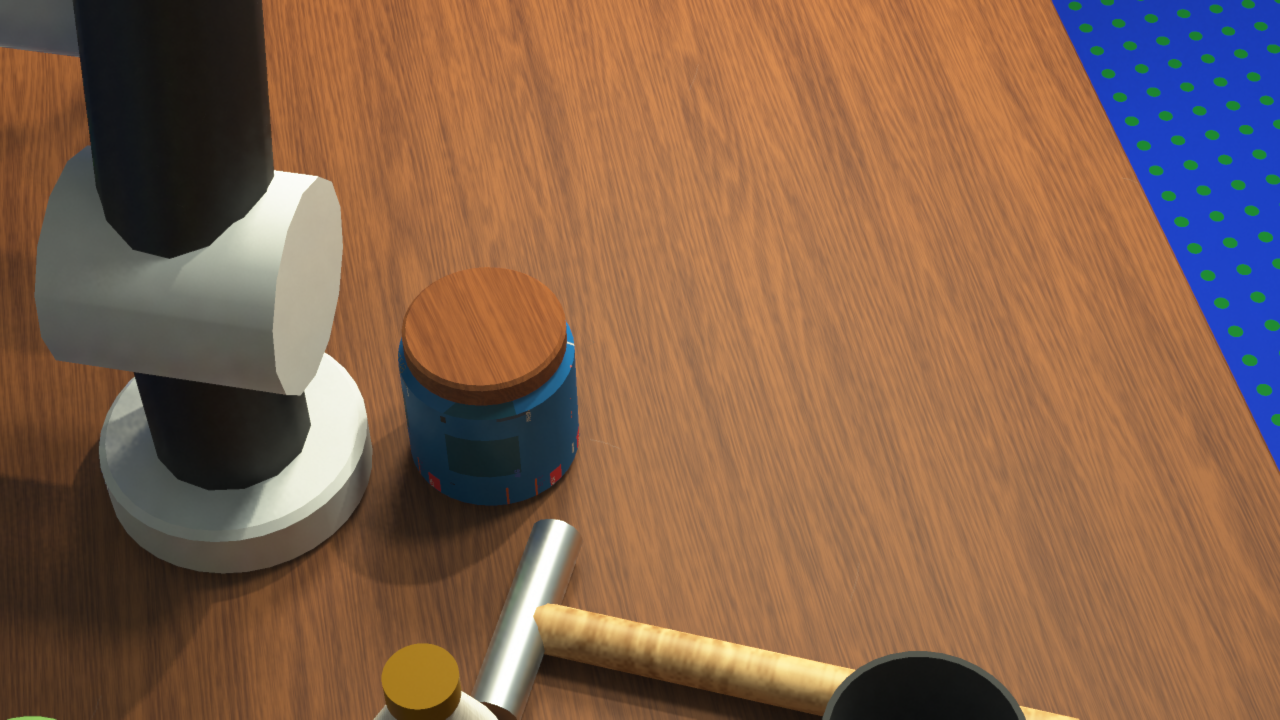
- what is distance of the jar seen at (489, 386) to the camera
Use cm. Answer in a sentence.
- Along the camera's viewing axis, the jar seen at (489, 386) is 110.2 cm out.
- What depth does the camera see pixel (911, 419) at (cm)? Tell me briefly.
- From the lens, pixel (911, 419) is about 120.7 cm away.
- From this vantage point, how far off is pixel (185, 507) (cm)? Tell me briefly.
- Pixel (185, 507) sits 113.2 cm from the camera.
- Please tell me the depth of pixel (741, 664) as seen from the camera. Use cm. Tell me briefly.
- The range from the camera to pixel (741, 664) is 108.0 cm.
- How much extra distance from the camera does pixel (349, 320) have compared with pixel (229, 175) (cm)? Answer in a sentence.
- The offset in depth of pixel (349, 320) relative to pixel (229, 175) is 25.1 cm.
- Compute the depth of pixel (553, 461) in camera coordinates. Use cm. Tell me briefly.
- Pixel (553, 461) is at a depth of 116.2 cm.
